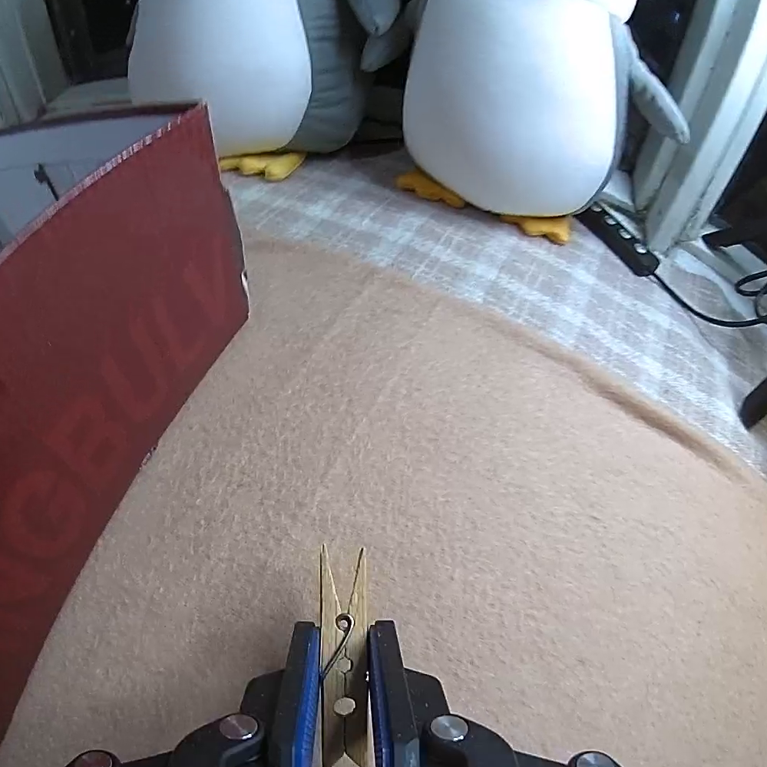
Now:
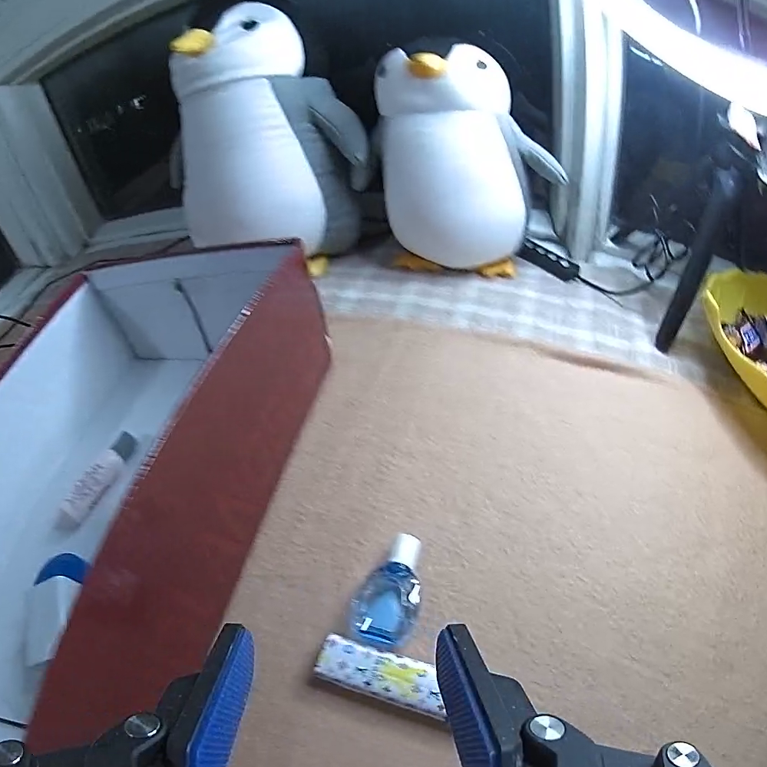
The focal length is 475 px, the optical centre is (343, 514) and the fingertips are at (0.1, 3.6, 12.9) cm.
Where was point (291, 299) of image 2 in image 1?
[179, 188]
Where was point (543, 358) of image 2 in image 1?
[585, 388]
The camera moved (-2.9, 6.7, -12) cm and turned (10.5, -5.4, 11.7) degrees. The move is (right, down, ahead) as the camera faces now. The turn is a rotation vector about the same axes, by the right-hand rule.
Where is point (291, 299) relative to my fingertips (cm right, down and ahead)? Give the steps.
In image 1: (179, 188)
Lens distortion: too large to triangulate
Depth by eye ≈ 24.5 cm
Right of the camera ≈ -2.9 cm
Down from the camera ≈ -12.0 cm
From the fingertips = (right, down, depth) − fingertips = (-2.9, -12.0, 24.5) − (0.1, 3.6, 12.9) = (-3.0, -15.6, 11.6) cm
If I closed now, would that point be between the fingertips? no
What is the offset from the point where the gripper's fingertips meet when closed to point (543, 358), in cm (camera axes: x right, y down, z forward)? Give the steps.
In image 1: (585, 388)
Lens distortion: too large to triangulate
Depth by eye ≈ 30.1 cm
Right of the camera ≈ 14.2 cm
Down from the camera ≈ -11.0 cm
From the fingertips = (right, down, depth) − fingertips = (14.2, -11.0, 30.1) − (0.1, 3.6, 12.9) = (14.1, -14.6, 17.2) cm
If I closed now, would that point be between the fingertips? no
